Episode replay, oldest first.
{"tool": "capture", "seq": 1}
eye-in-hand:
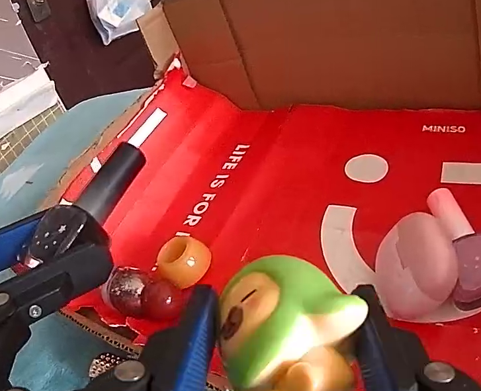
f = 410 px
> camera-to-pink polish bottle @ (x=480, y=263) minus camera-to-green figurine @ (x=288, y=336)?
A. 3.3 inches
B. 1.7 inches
A. 3.3 inches
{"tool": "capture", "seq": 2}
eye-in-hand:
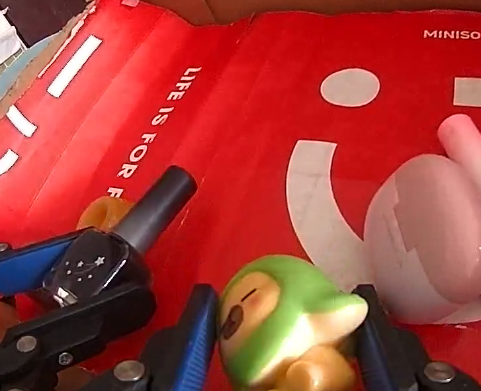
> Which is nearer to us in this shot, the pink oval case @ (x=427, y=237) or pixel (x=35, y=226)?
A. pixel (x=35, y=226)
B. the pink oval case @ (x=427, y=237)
B. the pink oval case @ (x=427, y=237)
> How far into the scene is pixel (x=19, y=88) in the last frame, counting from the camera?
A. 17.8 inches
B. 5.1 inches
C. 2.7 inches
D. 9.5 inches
D. 9.5 inches
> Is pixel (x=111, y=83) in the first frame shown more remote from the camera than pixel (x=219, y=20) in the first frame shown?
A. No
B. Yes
B. Yes
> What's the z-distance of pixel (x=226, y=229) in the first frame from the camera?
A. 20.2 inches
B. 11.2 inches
B. 11.2 inches
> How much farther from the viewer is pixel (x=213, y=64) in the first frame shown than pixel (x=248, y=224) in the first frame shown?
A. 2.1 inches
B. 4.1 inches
B. 4.1 inches
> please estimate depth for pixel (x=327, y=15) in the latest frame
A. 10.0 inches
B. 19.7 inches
A. 10.0 inches
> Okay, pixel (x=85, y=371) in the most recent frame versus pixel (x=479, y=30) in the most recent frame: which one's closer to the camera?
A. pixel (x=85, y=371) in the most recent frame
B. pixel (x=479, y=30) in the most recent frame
A. pixel (x=85, y=371) in the most recent frame
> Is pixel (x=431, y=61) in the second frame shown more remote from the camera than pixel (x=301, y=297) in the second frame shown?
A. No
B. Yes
B. Yes
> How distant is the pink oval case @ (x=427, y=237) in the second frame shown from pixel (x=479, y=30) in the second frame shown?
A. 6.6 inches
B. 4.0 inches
A. 6.6 inches
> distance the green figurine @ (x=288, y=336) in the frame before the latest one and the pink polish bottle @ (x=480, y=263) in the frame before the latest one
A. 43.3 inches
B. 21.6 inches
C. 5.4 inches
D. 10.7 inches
C. 5.4 inches
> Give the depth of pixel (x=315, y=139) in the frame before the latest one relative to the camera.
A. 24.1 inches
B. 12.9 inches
B. 12.9 inches
